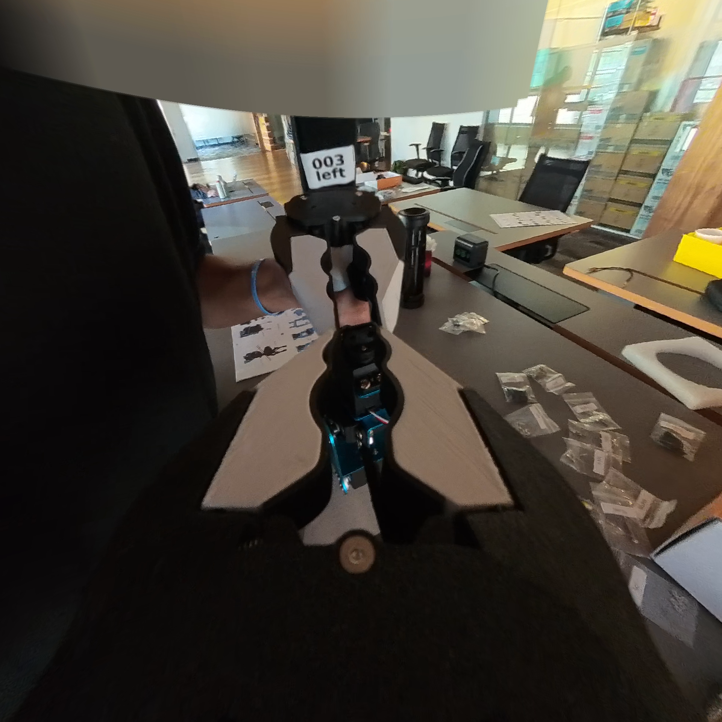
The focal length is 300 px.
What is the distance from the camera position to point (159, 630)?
0.141 feet

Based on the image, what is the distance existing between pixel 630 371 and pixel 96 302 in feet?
2.08

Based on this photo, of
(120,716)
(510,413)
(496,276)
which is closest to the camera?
(120,716)

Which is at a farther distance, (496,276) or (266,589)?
(496,276)

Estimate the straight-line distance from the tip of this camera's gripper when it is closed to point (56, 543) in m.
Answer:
0.20

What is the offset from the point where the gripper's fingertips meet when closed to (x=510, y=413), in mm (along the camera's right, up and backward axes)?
(202, -86, -256)

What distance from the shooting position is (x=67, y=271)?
16.3cm

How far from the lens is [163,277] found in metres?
0.23

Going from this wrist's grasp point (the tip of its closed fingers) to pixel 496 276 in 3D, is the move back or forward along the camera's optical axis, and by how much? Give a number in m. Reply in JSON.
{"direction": "forward", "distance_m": 0.552}

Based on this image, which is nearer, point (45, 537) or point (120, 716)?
point (120, 716)

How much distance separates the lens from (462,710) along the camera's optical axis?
37 mm

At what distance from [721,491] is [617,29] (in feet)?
16.21

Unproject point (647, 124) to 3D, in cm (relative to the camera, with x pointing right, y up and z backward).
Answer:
(289.0, 238.2, -305.3)

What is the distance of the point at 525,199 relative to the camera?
2406 millimetres

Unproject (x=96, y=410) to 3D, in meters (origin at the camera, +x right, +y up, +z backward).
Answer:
(-0.158, -0.029, -0.181)

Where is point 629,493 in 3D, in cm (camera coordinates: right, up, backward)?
(27.8, -13.8, -31.4)

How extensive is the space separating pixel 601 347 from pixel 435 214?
195.3cm

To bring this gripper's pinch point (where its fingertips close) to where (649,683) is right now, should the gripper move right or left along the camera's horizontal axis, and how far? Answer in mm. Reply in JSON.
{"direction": "right", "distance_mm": 40}

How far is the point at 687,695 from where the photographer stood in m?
0.21

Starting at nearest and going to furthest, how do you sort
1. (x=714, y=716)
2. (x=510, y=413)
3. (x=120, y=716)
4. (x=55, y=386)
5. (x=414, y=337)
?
(x=120, y=716) < (x=55, y=386) < (x=714, y=716) < (x=510, y=413) < (x=414, y=337)

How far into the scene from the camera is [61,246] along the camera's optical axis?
6.32 inches

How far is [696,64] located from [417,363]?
15.434ft

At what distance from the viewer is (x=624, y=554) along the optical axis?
0.905 feet

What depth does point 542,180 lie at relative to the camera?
7.500ft

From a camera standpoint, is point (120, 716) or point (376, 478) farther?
point (376, 478)

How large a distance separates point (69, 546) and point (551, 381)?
0.53 meters

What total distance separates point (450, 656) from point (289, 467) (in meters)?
0.04
